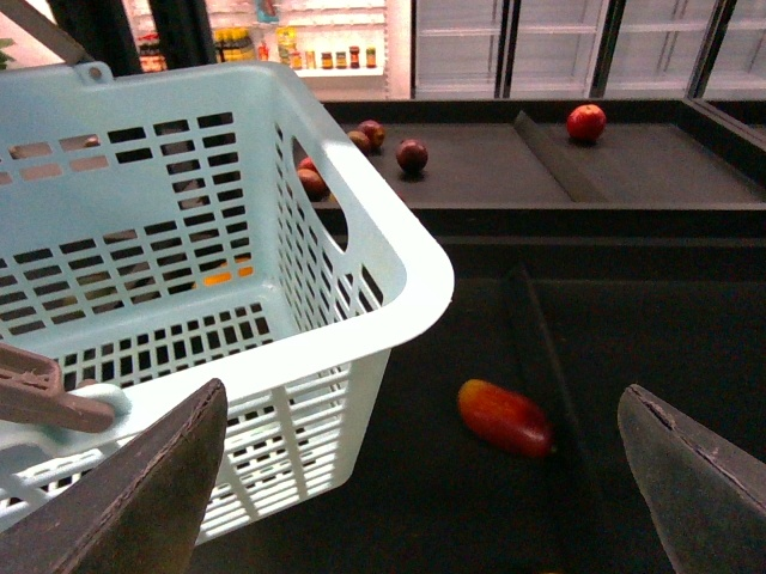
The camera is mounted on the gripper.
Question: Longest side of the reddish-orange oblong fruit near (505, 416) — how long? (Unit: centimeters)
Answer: roughly 11.2 centimeters

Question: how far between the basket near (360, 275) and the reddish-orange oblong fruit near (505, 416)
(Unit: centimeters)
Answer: roughly 37.6 centimeters

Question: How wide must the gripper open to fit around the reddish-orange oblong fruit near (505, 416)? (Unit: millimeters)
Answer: roughly 68 millimeters

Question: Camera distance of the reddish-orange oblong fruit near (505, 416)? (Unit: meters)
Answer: roughly 0.547 meters

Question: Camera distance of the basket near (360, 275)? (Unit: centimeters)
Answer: roughly 23.8 centimeters

